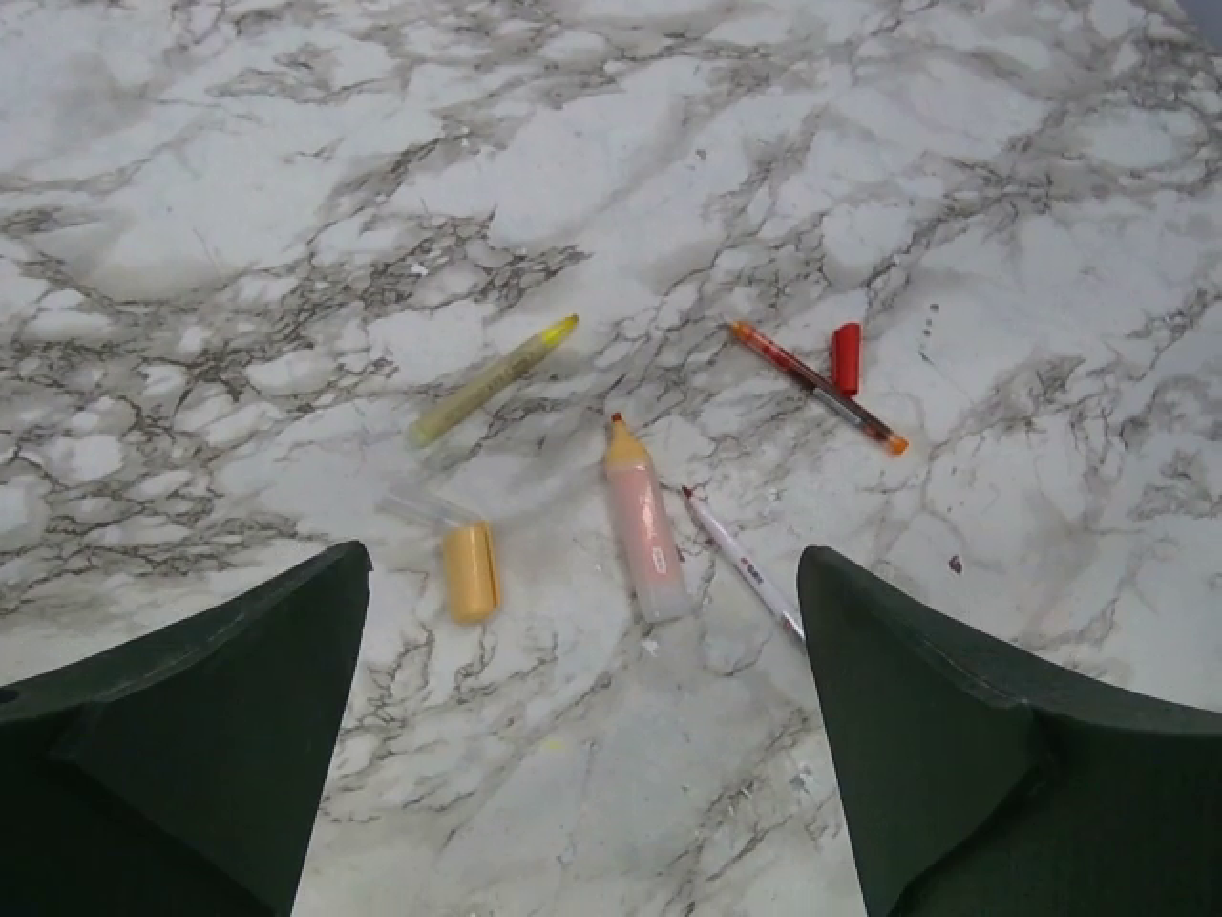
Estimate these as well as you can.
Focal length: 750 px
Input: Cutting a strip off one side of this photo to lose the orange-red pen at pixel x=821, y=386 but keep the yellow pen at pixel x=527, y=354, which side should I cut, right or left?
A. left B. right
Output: B
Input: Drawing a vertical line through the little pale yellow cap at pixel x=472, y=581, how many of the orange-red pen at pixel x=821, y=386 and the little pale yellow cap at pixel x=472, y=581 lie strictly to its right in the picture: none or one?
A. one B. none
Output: A
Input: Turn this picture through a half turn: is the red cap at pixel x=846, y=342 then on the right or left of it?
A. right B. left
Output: B
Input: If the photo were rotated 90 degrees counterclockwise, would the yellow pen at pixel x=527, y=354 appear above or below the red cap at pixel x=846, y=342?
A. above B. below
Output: B
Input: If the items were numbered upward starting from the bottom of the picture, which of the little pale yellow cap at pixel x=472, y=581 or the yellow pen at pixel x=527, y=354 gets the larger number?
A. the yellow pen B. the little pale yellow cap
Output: A
